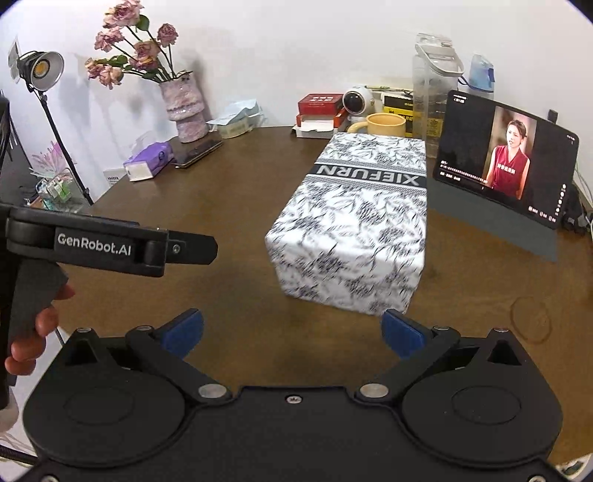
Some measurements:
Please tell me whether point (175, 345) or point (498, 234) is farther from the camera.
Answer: Point (498, 234).
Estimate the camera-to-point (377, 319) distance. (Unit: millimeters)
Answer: 300 millimetres.
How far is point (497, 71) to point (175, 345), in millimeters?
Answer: 822 millimetres.
